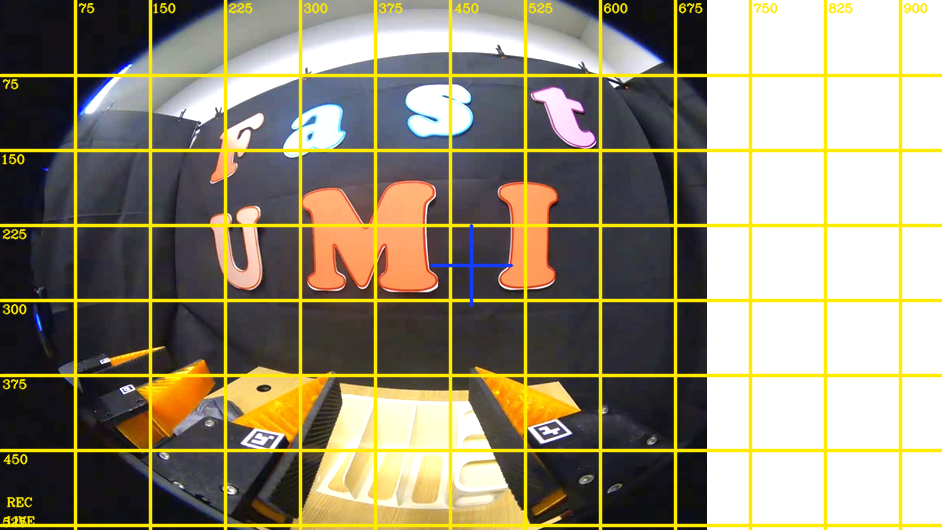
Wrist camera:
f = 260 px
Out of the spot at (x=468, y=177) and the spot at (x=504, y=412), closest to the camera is the spot at (x=504, y=412).
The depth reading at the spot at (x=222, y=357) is 0.954m.
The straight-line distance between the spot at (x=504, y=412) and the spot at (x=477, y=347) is 0.608m.
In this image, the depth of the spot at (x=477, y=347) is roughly 0.589m.
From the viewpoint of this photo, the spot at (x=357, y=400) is 0.420m away.
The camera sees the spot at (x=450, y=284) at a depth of 0.587m.
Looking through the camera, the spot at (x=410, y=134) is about 0.573m away.
